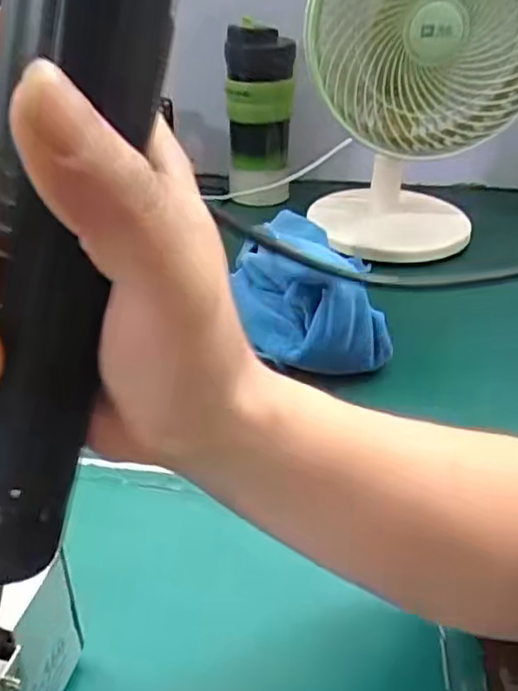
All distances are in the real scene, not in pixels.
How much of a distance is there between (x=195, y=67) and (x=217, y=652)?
28.03 inches

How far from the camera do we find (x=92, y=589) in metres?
0.32

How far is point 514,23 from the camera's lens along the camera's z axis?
0.57m

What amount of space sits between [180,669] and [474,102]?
0.54 meters

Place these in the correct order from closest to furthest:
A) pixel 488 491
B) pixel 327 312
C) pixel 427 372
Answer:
pixel 488 491 → pixel 327 312 → pixel 427 372

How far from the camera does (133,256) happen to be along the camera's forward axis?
0.14 m

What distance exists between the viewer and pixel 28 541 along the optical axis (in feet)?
0.62

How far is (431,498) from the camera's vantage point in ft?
0.80

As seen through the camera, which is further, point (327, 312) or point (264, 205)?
point (264, 205)

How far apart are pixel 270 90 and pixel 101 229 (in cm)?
70.7

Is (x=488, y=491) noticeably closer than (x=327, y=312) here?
Yes

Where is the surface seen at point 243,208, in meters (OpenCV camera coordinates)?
(-0.021, -0.188, 0.872)

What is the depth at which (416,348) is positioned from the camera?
67.1cm

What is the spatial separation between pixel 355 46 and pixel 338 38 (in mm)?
17

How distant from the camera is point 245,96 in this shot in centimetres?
79.7

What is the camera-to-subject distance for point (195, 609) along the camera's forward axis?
0.32 metres

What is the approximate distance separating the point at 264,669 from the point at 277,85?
66.7 centimetres

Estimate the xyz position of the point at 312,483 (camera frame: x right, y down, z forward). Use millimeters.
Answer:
(17, 45, 211)

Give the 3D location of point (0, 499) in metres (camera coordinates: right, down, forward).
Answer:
(-0.072, 0.043, 0.178)

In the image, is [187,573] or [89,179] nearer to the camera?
[89,179]

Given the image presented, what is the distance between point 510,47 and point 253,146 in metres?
0.38

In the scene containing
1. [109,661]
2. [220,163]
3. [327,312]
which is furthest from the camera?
[220,163]

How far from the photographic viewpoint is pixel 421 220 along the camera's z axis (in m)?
0.75
